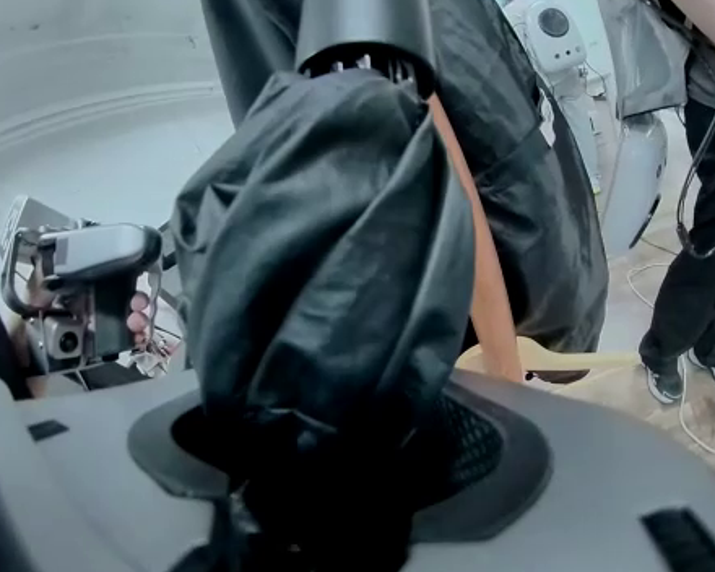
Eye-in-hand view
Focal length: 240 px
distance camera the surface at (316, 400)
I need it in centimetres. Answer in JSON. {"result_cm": 6.8}
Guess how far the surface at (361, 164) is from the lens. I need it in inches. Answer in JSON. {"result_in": 2.2}
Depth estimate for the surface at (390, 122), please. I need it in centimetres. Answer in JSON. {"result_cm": 5.7}
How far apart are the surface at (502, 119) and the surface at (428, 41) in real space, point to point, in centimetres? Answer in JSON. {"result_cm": 7.5}
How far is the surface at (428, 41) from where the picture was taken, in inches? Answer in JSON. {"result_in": 2.6}
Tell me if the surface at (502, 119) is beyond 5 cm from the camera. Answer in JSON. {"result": true}
